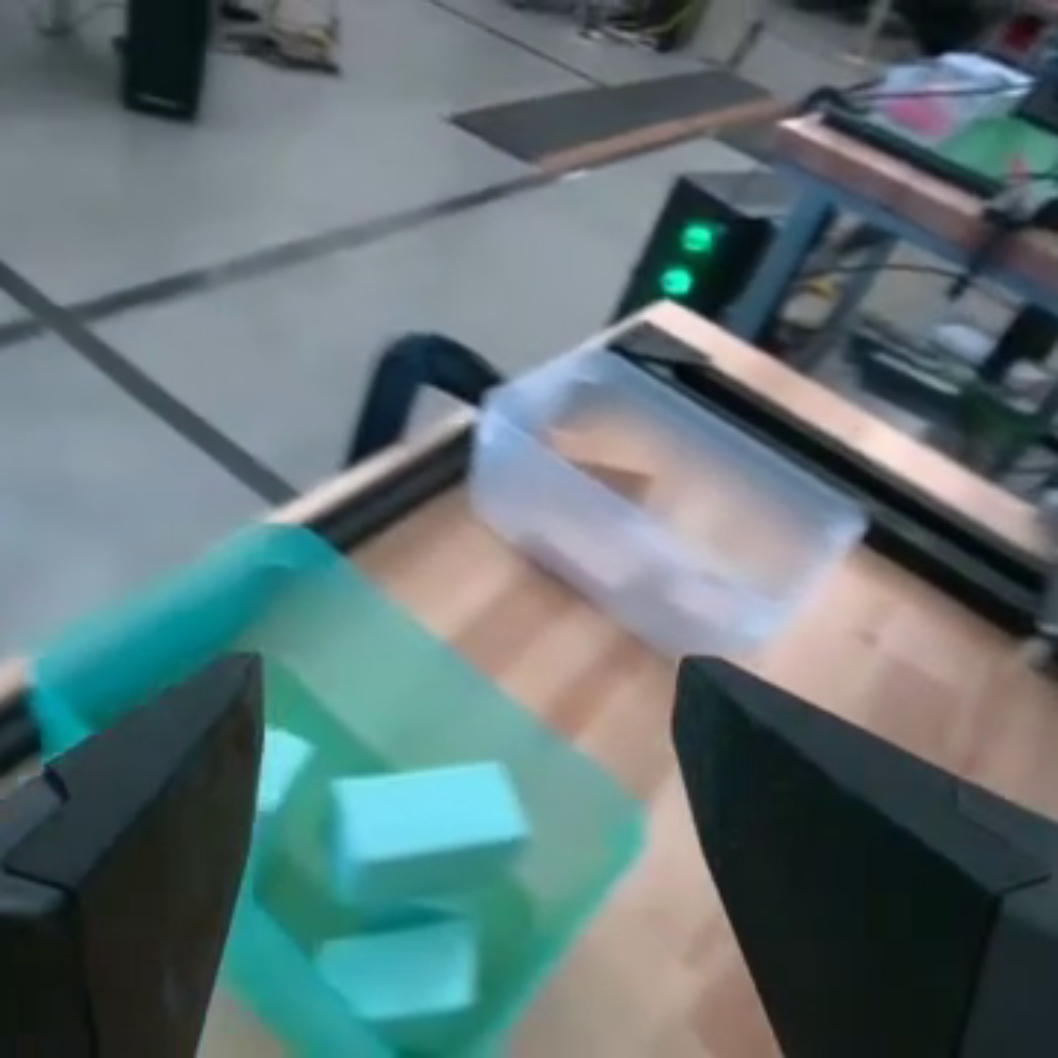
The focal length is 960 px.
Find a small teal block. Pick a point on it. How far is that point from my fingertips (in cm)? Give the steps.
Where the fingertips would meet: pixel (488, 704), depth ~ 11.0 cm
Small teal block: pixel (430, 833), depth ~ 29.8 cm
Forward = object depth - fingertip depth = 29.8 - 11.0 = 18.8 cm
Right of the fingertips ~ -0.1 cm
Down from the fingertips ~ 7.3 cm
Total distance = sqrt(forward**2 + right**2 + down**2) = sqrt(18.8**2 + (-0.1)**2 + 7.3**2) = 20.2 cm
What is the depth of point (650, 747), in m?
0.43
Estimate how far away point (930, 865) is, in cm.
6.3
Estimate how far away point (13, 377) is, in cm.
182.9
